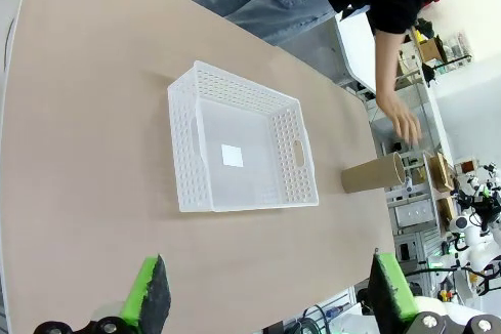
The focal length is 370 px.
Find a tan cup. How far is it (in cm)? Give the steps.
Position in the image: (385, 171)
Opposite edges: (343, 186), (403, 166)
Size in the image = sqrt((403 - 343)^2 + (186 - 166)^2) = 63 px
Actual size ≈ 16.9 cm
Distance = focal length * actual size / size in the image = 370 * 16.9 / 63 = 99.3 cm
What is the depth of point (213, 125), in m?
0.611
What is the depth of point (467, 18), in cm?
364.5
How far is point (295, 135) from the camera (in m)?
0.726
